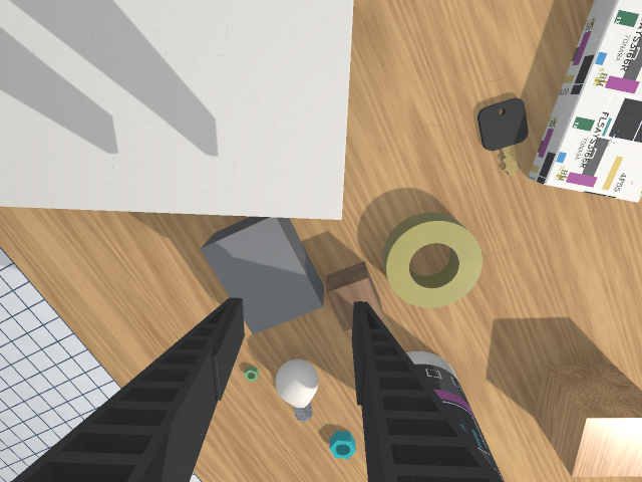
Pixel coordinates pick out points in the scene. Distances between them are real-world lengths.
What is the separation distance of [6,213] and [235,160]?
0.604ft

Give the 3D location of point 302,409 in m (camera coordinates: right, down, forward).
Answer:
(-0.014, 0.126, 0.285)

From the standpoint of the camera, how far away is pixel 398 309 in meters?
0.278

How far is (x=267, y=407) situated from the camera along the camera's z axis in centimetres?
31.3

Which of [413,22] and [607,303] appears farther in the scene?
[607,303]

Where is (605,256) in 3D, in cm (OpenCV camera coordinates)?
(19.5, 1.1, 26.0)

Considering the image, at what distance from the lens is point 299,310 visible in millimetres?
247

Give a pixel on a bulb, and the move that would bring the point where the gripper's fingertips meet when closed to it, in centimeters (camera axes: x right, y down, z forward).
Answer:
(298, 387), offset (-0.7, 7.2, 11.7)

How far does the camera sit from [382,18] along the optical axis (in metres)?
0.214

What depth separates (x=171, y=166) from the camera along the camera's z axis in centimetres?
19.9

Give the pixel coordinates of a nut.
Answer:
(251, 377)

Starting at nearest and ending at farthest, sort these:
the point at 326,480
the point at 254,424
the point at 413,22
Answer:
the point at 413,22, the point at 254,424, the point at 326,480

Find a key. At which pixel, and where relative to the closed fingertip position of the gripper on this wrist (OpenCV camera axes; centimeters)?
(504, 130), offset (12.0, -9.8, 7.9)

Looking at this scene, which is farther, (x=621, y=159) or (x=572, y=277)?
(x=572, y=277)

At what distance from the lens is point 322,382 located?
11.93 inches

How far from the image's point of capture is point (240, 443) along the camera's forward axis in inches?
12.92

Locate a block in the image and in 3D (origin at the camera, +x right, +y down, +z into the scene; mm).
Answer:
(265,270), at (-35, 19, 238)

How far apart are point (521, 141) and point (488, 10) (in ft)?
0.249

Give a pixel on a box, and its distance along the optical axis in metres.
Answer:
(176, 105), 0.189 metres

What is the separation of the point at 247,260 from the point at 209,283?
56mm

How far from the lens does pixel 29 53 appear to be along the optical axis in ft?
0.598
